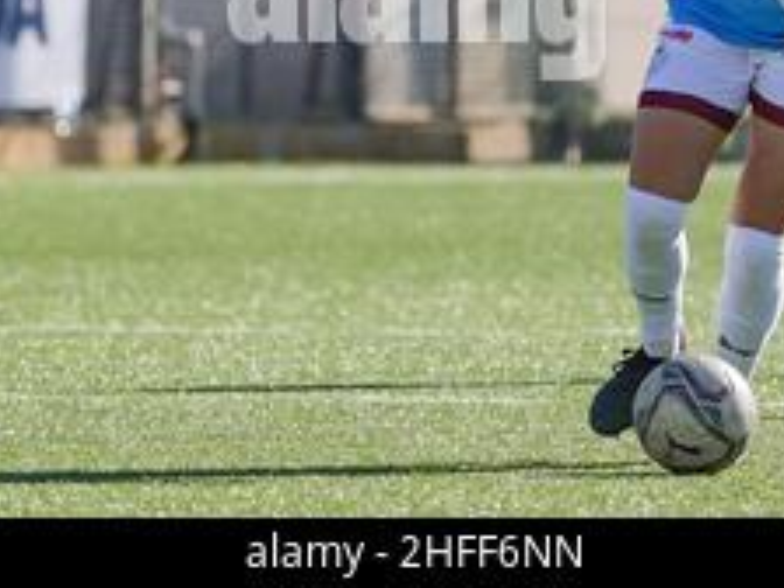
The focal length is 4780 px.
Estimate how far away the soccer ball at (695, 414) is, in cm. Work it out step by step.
Endpoints: (631, 415), (758, 415)
Actual span ≈ 27.0 cm
Span in pixels = 758 - 631 = 127 px
Distance from the camera = focal length × actual span / span in pixels = 4780 × 27.0 / 127 = 1016.2 cm
